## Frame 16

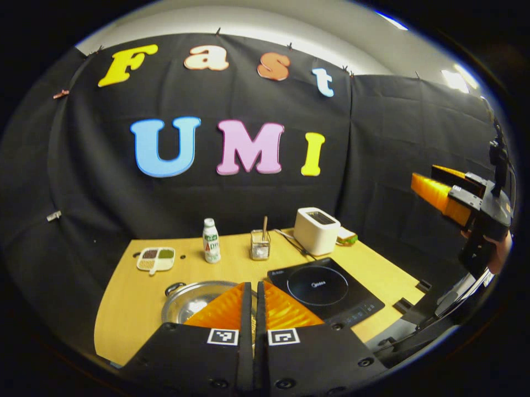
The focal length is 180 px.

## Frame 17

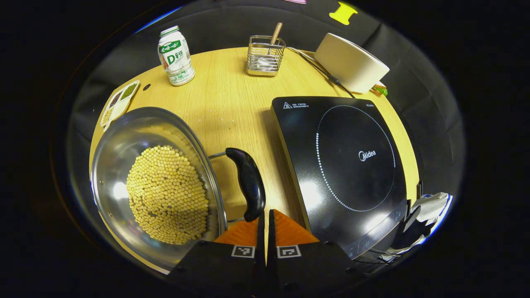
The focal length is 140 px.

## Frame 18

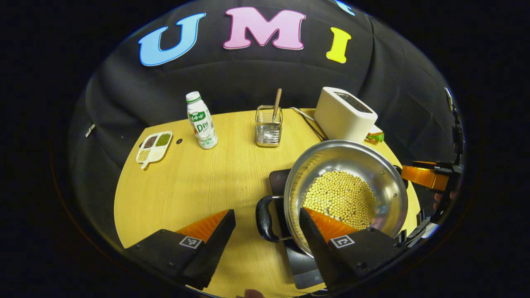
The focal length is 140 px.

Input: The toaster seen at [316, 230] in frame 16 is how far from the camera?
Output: 694 millimetres
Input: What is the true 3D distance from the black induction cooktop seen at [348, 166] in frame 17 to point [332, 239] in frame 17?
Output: 115 millimetres
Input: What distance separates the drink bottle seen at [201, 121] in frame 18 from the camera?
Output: 328 millimetres
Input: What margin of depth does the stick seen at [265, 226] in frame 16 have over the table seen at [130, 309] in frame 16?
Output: 418 millimetres
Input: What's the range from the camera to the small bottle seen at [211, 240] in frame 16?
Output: 622 millimetres
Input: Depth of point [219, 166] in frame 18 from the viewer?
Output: 361 millimetres
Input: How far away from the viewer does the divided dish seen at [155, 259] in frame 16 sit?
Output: 586 millimetres
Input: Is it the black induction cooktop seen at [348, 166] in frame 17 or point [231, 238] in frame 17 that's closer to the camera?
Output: Point [231, 238] in frame 17
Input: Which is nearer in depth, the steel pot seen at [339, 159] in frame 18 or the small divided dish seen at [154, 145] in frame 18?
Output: The steel pot
